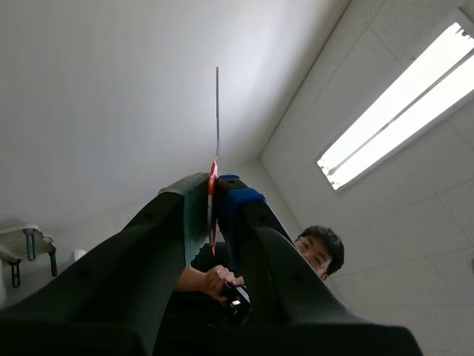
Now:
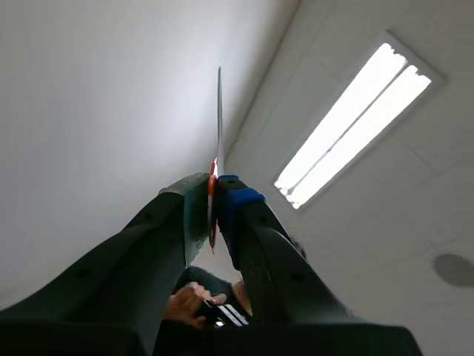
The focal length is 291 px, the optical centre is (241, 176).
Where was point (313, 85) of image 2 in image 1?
[370, 64]
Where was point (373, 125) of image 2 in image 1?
[428, 111]
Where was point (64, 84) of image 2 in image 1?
[131, 48]
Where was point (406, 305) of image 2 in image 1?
[436, 300]
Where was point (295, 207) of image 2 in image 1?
[335, 187]
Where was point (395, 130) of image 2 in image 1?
[451, 119]
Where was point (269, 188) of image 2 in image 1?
[311, 167]
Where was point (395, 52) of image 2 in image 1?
[464, 33]
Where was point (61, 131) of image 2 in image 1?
[125, 90]
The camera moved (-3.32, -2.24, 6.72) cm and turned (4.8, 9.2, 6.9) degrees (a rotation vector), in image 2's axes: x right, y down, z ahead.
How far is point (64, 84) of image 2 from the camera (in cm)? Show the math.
Same point in image 1: (131, 48)
Lens distortion: small
Corrected for the turn = (131, 48) rotated by (-4.8, -9.2, -6.9) degrees = (64, 85)
Disparity in y = 85 - 84 = 1 px, too small to triangulate
Depth ~ 99.9 cm
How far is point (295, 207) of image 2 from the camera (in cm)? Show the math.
Same point in image 1: (335, 187)
Lens distortion: small
Corrected for the turn = (335, 187) rotated by (-4.8, -9.2, -6.9) degrees = (288, 202)
Disparity in x = 288 - 295 = -7 px, too small to triangulate
Depth ~ 198.5 cm
